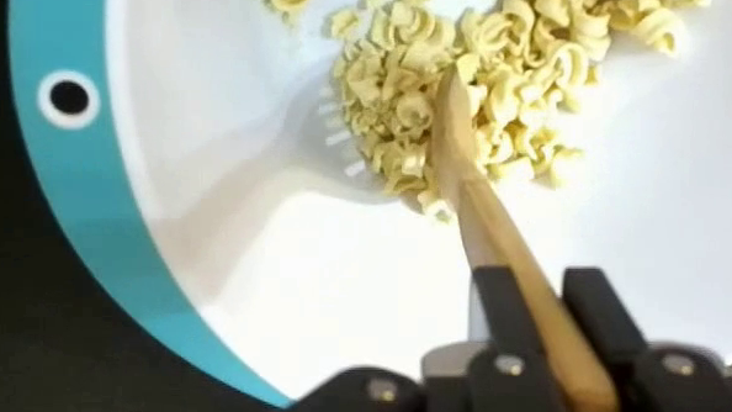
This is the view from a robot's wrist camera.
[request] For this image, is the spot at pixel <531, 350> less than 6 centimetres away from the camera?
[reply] Nope.
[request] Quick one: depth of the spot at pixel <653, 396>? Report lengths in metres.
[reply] ~0.120 metres.
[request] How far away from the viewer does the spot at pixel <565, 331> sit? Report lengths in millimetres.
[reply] ~145 millimetres.
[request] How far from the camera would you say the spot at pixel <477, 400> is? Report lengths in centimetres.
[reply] ~11.8 centimetres.
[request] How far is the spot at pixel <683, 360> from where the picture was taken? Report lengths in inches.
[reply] ~5.0 inches.
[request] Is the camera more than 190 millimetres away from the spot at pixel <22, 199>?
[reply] Yep.
